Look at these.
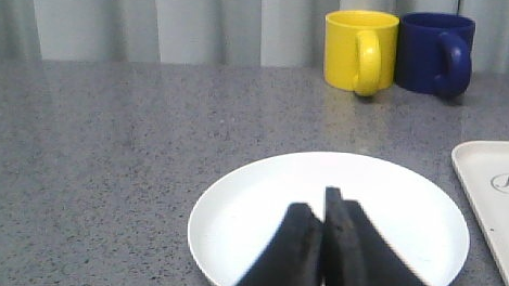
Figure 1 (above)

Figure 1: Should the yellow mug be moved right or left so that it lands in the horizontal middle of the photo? left
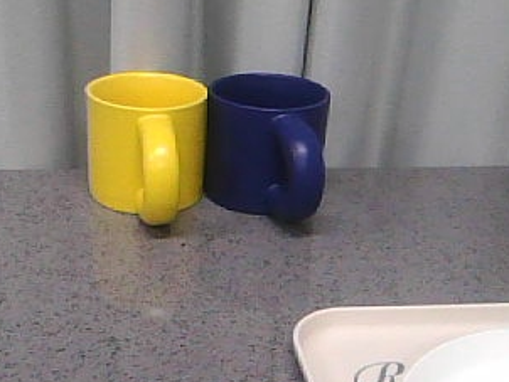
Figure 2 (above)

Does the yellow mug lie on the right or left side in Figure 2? left
